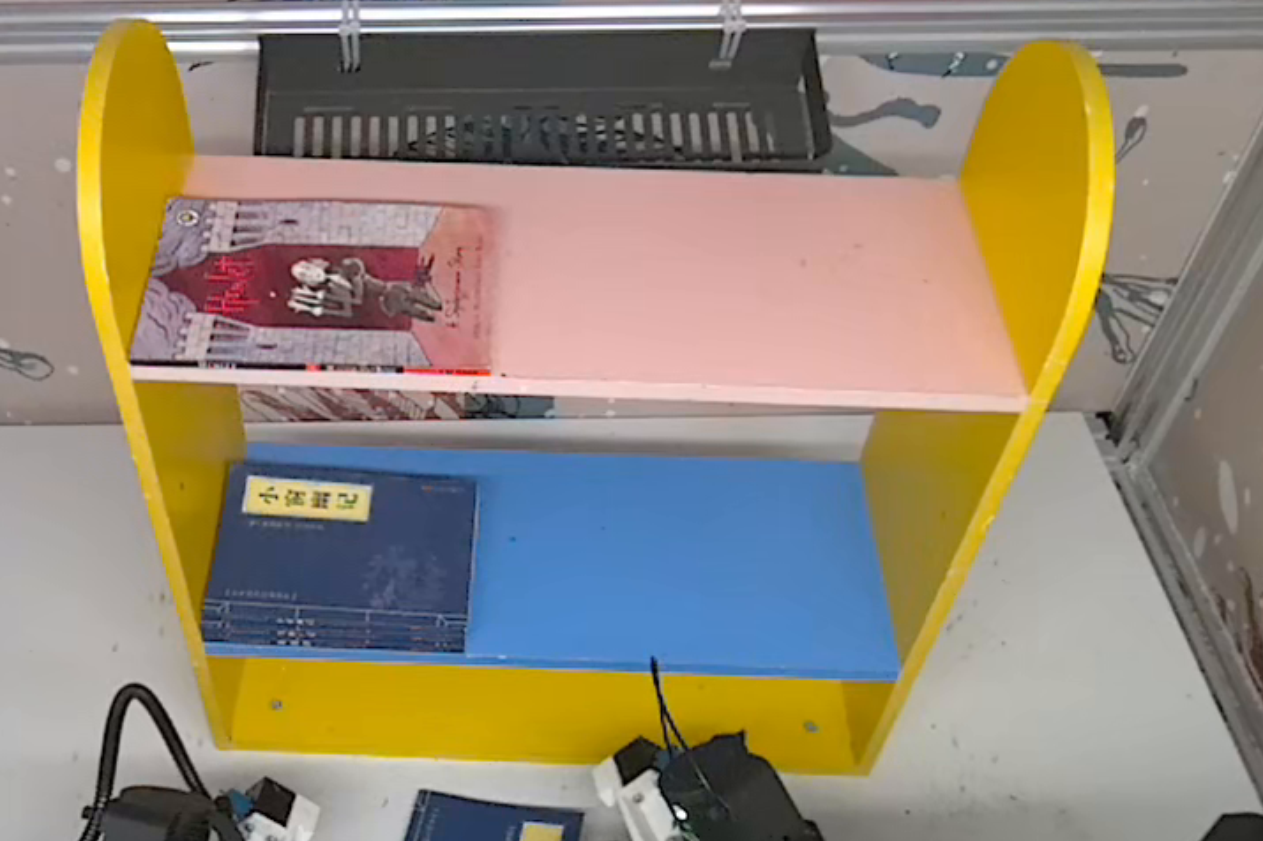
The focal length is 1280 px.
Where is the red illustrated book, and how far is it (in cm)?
(237, 281), 73.3 cm
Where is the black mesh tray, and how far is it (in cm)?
(408, 99), 96.5 cm
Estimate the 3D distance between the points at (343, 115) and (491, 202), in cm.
23.2
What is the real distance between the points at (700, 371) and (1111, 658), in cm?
58.7
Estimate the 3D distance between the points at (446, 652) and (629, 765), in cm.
14.7
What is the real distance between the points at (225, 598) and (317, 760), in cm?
17.5
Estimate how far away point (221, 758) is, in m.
1.001
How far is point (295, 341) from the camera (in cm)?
70.5
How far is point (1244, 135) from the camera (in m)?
1.030
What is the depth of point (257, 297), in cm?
72.6
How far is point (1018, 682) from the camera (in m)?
1.060
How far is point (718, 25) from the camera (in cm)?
91.8
